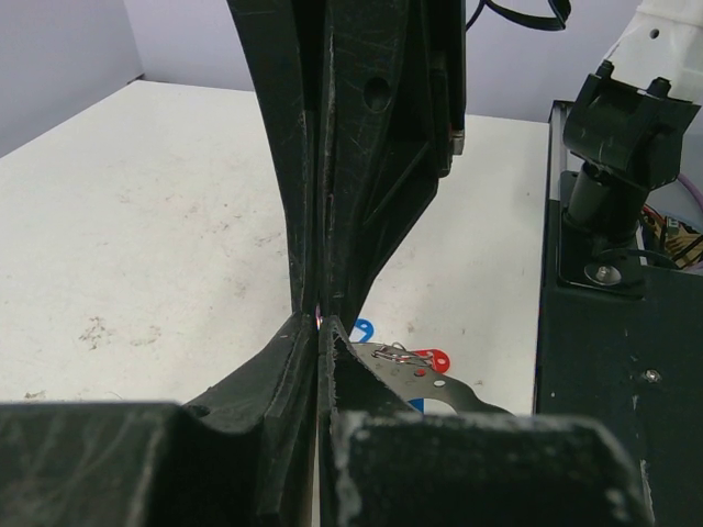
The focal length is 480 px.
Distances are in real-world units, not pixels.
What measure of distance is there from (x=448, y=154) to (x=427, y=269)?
26.6cm

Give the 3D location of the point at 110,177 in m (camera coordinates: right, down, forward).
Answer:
(-0.302, -0.108, 0.583)

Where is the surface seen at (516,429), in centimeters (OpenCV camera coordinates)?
(1.1, 1.1, 3.2)

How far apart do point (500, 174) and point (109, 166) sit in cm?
49.4

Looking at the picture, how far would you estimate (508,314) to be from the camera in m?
0.40

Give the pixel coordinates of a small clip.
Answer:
[398,354]

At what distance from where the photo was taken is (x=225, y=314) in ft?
1.33

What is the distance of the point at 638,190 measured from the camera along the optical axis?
1.389 feet

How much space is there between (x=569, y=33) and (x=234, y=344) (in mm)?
611

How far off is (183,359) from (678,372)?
14.67 inches

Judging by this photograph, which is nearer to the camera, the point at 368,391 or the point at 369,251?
the point at 368,391

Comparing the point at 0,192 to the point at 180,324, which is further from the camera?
the point at 0,192

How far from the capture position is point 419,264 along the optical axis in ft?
1.49

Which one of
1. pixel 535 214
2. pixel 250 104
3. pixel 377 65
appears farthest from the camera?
pixel 250 104

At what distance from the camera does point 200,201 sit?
1.770 feet

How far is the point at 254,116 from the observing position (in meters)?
0.71

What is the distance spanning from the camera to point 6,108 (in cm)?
66.4

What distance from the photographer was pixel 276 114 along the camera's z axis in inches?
5.90
